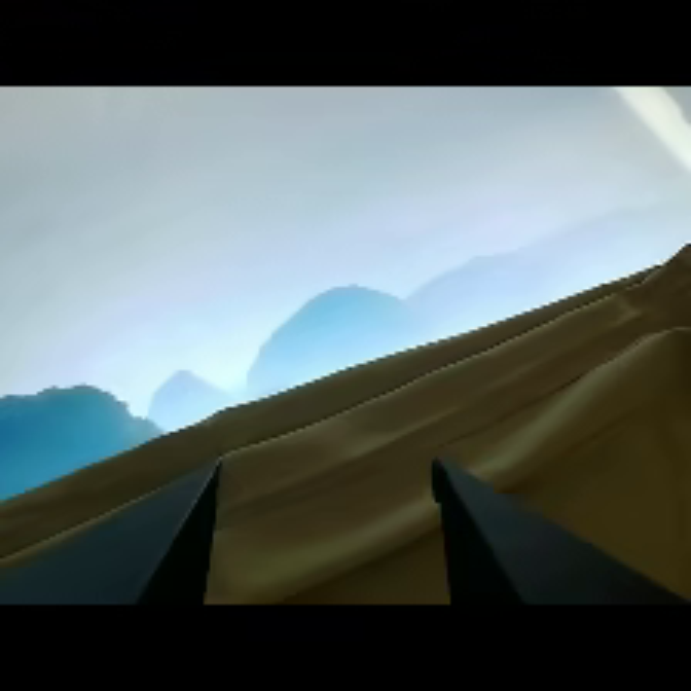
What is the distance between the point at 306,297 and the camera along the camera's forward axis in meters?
0.473

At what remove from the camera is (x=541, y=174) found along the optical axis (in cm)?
48.8

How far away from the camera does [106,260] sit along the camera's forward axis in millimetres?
485

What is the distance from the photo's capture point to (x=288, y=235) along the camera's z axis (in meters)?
0.490

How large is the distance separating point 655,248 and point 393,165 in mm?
176

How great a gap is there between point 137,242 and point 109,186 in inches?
1.58

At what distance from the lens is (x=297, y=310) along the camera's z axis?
0.472 m

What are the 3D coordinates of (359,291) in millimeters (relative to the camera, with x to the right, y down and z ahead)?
(24, -42, 476)

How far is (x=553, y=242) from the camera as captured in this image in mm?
472

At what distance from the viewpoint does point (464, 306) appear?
0.466m

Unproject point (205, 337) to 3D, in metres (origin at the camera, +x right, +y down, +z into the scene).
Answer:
(-0.074, -0.012, 0.467)

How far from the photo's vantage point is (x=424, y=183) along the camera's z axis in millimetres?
496

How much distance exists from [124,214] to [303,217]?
11.8 centimetres

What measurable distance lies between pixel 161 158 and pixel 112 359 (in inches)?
5.46

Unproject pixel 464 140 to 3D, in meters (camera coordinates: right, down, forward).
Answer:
(0.097, -0.148, 0.505)

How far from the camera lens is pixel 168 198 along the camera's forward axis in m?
0.496

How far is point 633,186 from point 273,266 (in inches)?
9.40

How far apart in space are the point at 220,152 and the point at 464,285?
185 mm
